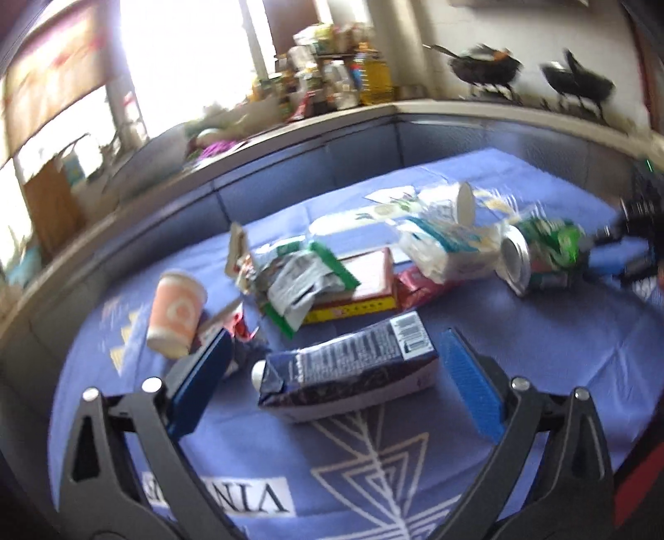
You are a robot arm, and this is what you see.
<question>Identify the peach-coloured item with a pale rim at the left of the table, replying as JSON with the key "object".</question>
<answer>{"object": "paper cup"}</answer>
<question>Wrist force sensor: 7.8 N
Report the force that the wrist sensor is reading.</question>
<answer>7.8 N</answer>
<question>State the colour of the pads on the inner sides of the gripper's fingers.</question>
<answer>blue</answer>
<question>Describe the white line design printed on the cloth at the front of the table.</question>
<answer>nested triangles</answer>
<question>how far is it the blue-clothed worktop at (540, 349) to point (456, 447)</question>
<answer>approximately 11.2 cm</answer>
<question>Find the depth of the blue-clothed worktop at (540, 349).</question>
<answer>approximately 16.0 cm</answer>
